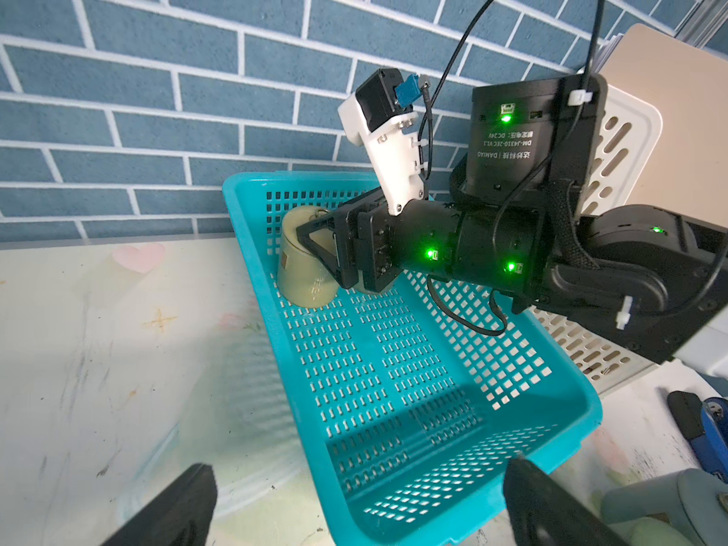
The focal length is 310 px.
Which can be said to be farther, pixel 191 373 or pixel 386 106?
pixel 191 373

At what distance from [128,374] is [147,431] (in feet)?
0.188

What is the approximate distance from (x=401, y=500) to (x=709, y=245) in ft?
0.782

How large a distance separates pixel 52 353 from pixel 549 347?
464 millimetres

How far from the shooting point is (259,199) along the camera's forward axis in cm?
35.1

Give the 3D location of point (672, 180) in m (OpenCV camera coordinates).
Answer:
(0.286, -0.079, 0.292)

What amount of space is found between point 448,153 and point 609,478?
0.461m

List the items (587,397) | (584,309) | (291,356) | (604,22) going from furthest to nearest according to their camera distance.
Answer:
(604,22)
(587,397)
(291,356)
(584,309)

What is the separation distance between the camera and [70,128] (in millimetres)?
304

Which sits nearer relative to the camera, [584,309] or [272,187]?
[584,309]

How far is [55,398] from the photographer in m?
0.246

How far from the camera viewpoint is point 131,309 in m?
0.316

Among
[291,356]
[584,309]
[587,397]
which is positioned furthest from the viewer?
[587,397]

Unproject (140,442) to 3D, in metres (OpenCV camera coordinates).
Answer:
(-0.185, 0.131, 0.242)

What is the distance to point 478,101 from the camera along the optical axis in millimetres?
158

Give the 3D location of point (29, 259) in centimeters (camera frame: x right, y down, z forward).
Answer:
(-35.6, -1.3, 32.0)

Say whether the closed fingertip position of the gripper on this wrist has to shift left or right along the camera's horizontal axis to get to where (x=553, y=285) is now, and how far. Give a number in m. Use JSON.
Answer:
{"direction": "right", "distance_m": 0.099}

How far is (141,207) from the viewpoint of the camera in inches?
15.01

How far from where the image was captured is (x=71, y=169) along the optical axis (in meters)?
0.326

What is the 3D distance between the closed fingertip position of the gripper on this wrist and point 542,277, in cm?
13.3

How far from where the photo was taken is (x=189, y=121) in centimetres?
33.9

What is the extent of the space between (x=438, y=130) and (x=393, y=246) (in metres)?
0.319

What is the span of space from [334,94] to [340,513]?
0.393 meters

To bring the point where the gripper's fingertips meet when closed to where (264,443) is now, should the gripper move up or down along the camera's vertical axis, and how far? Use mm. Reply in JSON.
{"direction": "down", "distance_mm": 89}

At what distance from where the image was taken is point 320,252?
0.870 ft

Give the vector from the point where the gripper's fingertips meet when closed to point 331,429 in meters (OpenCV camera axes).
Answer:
(-0.031, 0.088, 0.197)

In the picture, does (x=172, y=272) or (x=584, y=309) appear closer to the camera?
(x=584, y=309)
